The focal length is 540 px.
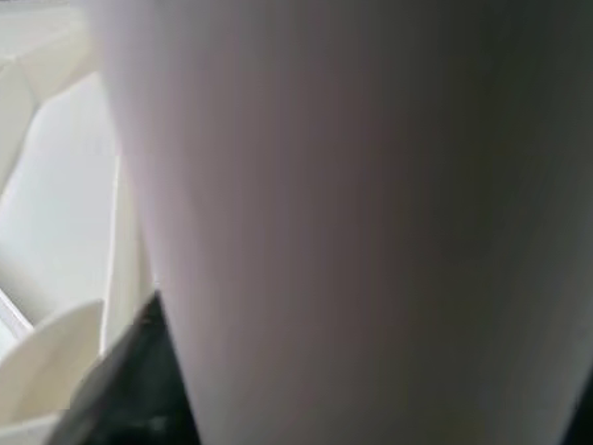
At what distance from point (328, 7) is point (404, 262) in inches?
0.97

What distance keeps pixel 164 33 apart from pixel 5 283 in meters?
0.200

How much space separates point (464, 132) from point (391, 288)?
0.057 feet

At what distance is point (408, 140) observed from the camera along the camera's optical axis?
4.6cm

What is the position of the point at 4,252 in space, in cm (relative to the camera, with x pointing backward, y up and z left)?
(-23.1, -1.3, 12.3)

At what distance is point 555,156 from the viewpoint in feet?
0.155

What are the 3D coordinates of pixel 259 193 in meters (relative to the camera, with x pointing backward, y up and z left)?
(-0.052, 0.003, 0.004)

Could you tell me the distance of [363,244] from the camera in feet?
0.171

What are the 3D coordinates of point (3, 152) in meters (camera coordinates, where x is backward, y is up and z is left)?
(-0.312, 0.040, 0.167)

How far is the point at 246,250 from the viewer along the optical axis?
5.6 centimetres

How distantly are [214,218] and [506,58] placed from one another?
0.104 feet

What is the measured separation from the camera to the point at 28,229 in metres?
0.245

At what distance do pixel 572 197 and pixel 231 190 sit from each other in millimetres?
33

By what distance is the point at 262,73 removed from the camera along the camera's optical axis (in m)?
0.047

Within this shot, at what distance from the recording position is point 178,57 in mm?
50

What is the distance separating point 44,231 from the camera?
0.796 feet

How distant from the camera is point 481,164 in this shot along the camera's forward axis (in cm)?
4.7
